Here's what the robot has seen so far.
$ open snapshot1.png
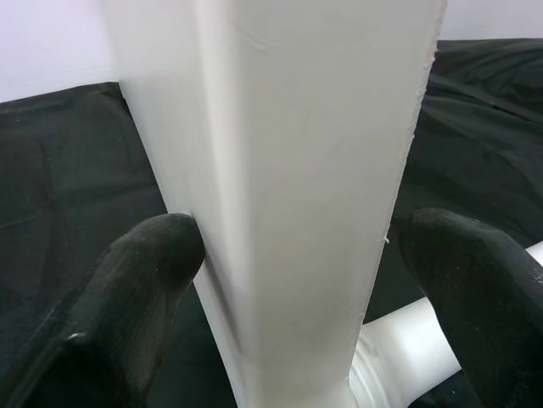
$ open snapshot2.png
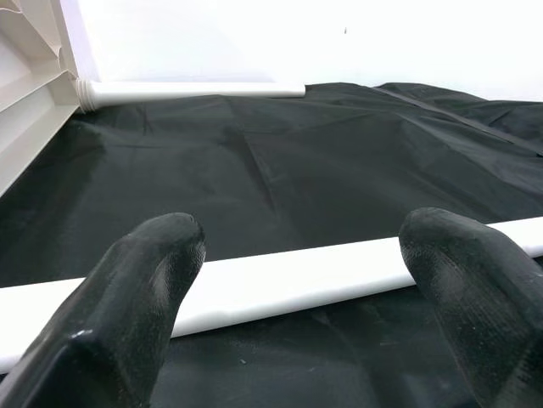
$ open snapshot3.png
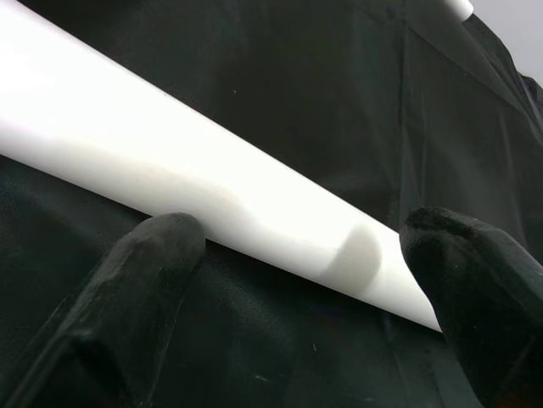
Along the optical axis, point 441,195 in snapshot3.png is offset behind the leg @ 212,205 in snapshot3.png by 9.6 centimetres.
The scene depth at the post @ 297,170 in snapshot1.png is 6.3 centimetres.
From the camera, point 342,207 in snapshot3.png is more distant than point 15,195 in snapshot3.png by 3.3 centimetres.
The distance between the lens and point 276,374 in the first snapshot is 10.3 centimetres.
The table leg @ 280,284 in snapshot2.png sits 17.9 centimetres from the camera.
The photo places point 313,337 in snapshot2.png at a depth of 15.9 centimetres.
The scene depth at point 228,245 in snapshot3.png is 11.5 centimetres.
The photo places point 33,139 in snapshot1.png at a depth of 37.3 centimetres.
